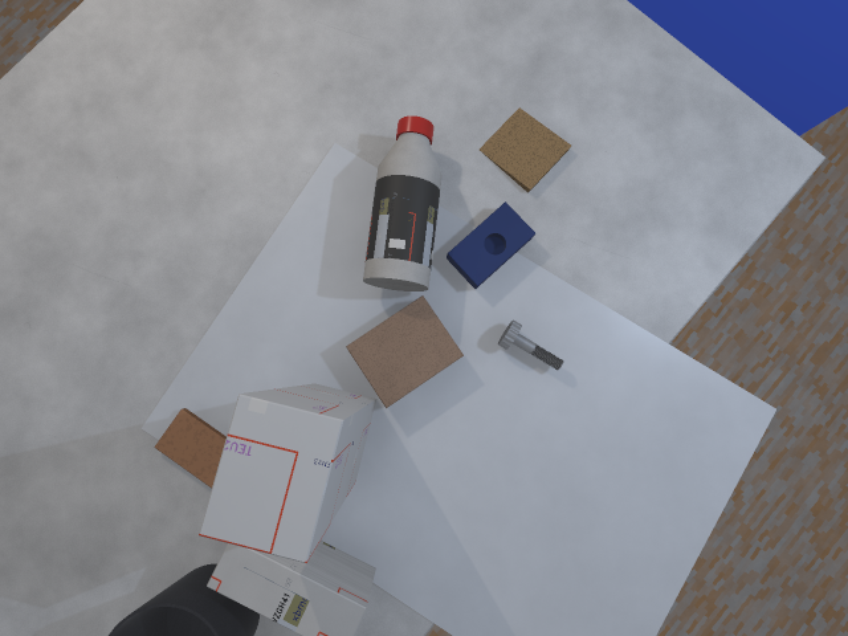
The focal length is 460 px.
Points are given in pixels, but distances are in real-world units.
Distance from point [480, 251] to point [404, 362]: 11.0 centimetres
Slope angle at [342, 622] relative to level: 0 deg
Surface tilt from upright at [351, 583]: 0 deg
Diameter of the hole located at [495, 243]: 1.8 centimetres
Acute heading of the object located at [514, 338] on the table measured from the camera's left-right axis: 32 deg
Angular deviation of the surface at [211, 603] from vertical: 4 deg
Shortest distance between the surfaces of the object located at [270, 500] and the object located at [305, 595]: 4.2 centimetres
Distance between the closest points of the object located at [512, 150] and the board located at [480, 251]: 2.6 centimetres
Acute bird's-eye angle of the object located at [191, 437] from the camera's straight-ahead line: 56 deg
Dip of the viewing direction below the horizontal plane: 84 deg
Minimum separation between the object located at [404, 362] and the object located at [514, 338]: 3.0 centimetres
